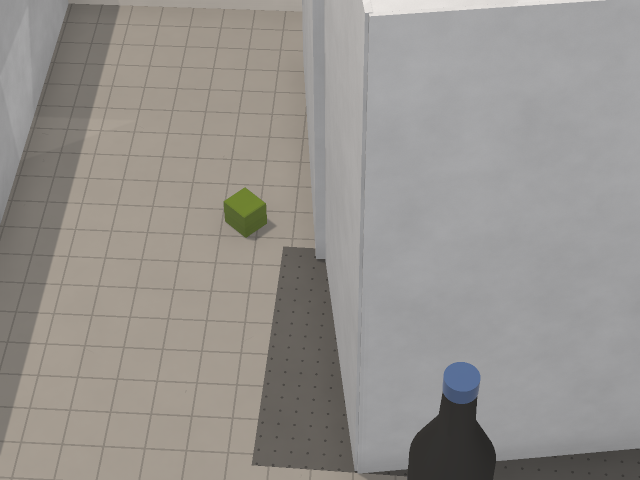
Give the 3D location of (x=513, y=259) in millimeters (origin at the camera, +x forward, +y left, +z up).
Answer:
(1150, -167, -17)

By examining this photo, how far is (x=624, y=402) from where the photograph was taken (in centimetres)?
132.8

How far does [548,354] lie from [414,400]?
5.37 inches

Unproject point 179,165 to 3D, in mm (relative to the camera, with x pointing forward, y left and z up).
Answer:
(1684, 177, 94)

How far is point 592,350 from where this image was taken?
1.26 m

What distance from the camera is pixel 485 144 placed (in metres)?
1.04

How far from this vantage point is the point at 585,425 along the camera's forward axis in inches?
53.20

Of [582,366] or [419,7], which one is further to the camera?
[582,366]

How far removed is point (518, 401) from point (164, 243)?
499mm

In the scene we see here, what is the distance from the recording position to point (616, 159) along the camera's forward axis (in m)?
1.07

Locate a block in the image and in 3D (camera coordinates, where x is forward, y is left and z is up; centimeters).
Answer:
(245, 212), at (157.6, 8.8, 3.2)

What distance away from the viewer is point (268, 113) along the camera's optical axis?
1.75 meters

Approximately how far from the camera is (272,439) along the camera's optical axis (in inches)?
55.26

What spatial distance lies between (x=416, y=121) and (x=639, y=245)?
26.0 centimetres

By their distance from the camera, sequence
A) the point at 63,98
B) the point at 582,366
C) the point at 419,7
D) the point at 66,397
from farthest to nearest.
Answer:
the point at 63,98 → the point at 66,397 → the point at 582,366 → the point at 419,7

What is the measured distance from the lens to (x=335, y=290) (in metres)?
1.45

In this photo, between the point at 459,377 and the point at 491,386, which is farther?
the point at 491,386

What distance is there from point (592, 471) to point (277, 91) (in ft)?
2.24
